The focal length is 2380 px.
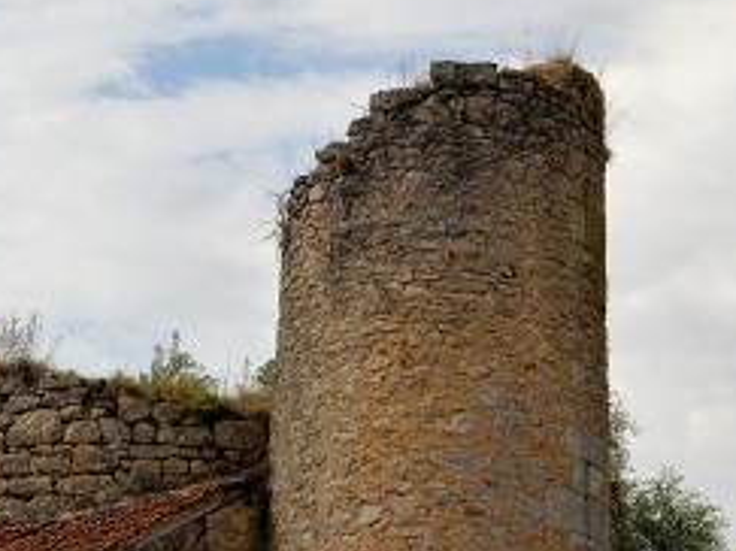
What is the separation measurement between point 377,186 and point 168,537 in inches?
105

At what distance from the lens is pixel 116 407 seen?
56.1 ft

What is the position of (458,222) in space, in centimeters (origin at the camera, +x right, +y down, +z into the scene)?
(59, -35, 1551)

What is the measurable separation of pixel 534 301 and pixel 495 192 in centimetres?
76

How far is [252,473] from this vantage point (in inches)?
646

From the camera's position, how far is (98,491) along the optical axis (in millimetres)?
16851

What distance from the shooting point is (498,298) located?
1541cm

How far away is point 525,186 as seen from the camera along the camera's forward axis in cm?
1573

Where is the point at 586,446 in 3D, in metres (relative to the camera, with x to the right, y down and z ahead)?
(1.45, 1.14, 15.82)

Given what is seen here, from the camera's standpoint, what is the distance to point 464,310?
15.3 meters

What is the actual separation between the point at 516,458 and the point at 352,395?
1.13m

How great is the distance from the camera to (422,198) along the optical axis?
15607 millimetres

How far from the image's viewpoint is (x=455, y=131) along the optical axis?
51.6 feet

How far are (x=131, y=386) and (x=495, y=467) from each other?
324 centimetres

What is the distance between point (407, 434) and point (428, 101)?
2.27 metres

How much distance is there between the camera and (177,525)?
1550 cm

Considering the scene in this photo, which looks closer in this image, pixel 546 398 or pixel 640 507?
pixel 546 398

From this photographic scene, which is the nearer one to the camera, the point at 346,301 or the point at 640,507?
the point at 346,301

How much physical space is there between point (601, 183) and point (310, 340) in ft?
7.77

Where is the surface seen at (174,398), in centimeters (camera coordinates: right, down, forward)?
(-139, 88, 1715)
